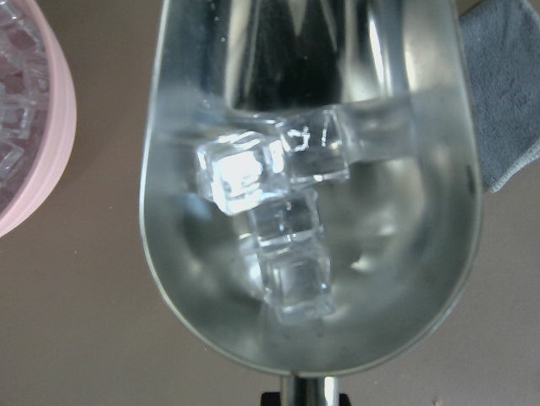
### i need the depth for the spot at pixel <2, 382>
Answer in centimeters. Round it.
29 centimeters

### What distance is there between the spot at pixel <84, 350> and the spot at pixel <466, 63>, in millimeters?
383 millimeters

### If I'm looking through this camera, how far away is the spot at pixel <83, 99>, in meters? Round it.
0.31 meters

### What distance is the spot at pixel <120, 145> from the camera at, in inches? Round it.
12 inches

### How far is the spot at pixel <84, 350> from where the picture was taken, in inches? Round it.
12 inches

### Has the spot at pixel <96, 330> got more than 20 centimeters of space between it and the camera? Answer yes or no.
yes

